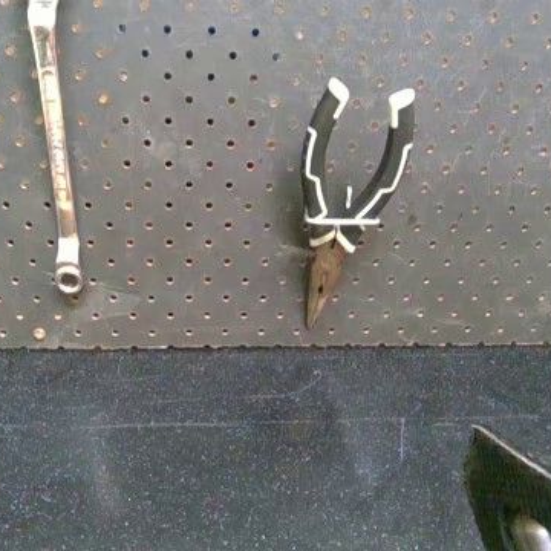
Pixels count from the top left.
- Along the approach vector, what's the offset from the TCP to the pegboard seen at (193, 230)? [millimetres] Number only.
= 236
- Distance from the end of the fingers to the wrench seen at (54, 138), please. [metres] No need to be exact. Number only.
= 0.25
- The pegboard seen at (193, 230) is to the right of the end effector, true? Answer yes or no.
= no
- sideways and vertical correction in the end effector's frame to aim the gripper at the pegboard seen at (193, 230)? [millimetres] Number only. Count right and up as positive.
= [-29, -46]
